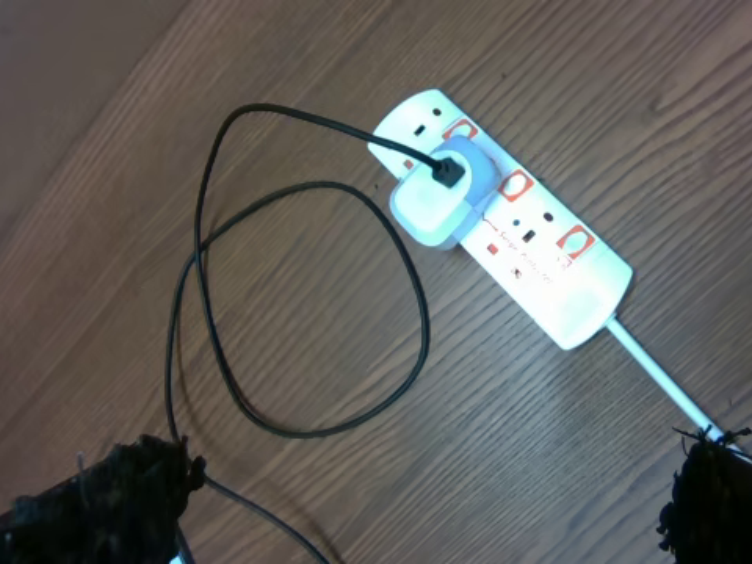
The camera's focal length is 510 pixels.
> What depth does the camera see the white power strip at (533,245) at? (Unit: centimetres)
32.1 centimeters
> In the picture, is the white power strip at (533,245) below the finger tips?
No
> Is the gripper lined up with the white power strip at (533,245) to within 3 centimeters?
No
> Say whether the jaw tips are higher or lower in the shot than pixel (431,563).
Higher
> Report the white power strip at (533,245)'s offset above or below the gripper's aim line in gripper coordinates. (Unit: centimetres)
4.3 centimeters down
